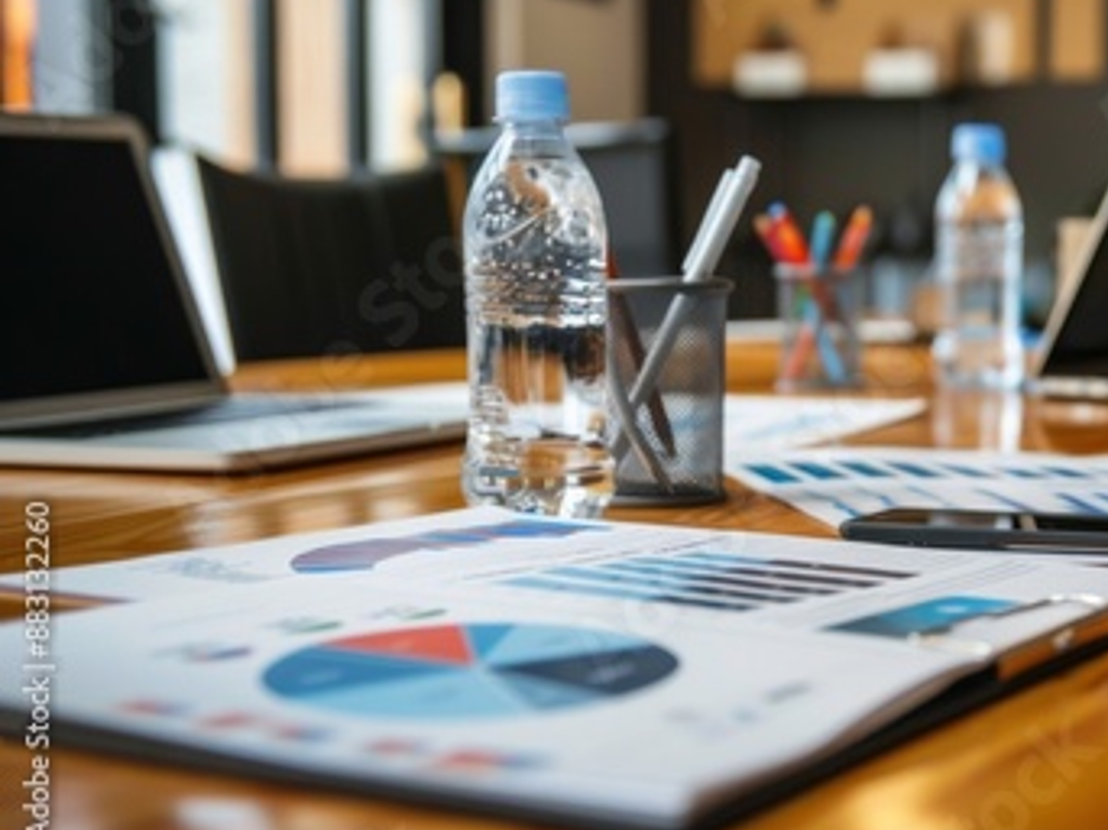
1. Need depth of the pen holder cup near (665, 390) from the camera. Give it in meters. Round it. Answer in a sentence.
From the viewpoint of this photo, the pen holder cup near (665, 390) is 1.2 metres away.
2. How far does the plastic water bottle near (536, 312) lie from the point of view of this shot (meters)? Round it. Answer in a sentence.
The range from the camera to the plastic water bottle near (536, 312) is 1.3 metres.
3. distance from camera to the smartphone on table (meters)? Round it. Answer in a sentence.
Along the camera's viewing axis, the smartphone on table is 1.1 metres out.
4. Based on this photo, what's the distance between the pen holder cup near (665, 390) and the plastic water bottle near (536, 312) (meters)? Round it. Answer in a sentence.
The pen holder cup near (665, 390) and the plastic water bottle near (536, 312) sit about 0.1 metres from each other.
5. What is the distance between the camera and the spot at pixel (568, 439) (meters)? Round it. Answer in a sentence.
In camera coordinates, the spot at pixel (568, 439) has a depth of 1.3 metres.
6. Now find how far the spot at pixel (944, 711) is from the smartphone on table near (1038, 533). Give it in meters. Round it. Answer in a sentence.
The actual distance between the smartphone on table near (1038, 533) and the spot at pixel (944, 711) is close to 0.2 metres.
